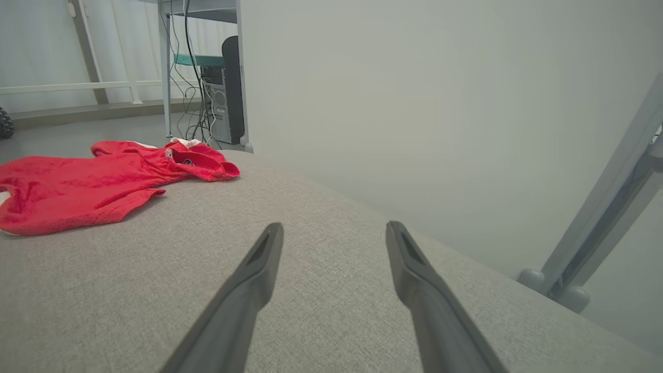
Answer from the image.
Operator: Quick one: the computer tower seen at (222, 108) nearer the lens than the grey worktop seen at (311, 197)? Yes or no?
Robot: No
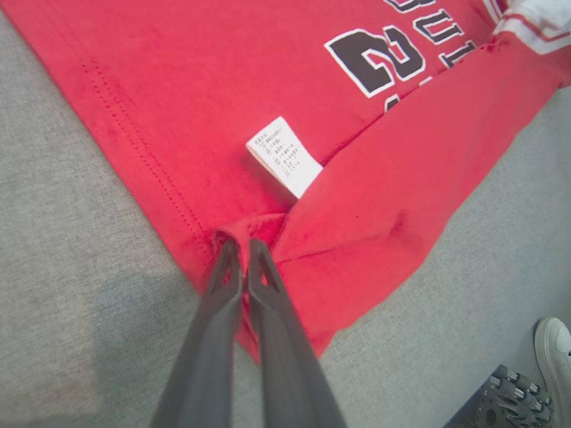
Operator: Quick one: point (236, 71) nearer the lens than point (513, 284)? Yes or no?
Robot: Yes
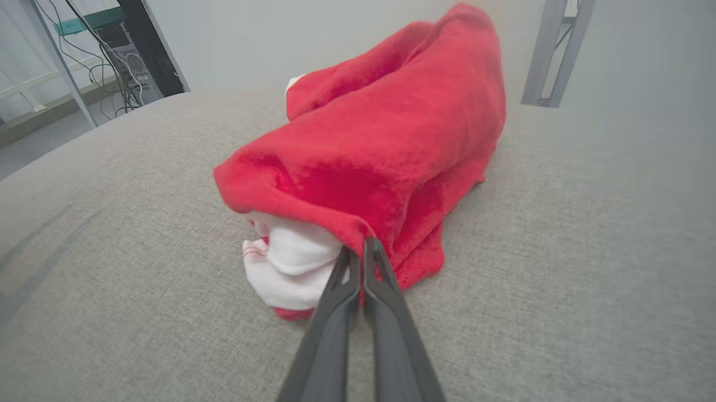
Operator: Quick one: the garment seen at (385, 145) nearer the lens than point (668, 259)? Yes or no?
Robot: Yes
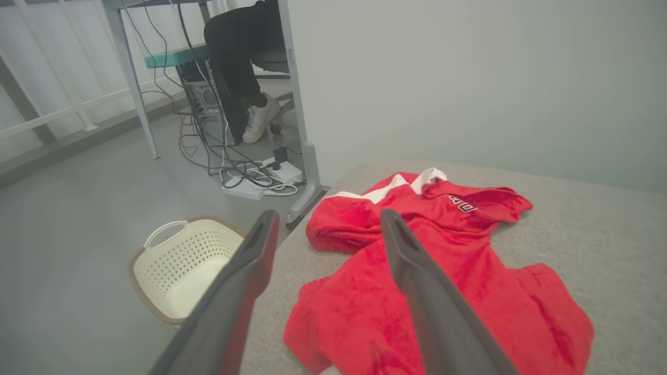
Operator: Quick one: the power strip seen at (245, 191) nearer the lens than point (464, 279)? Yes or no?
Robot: No
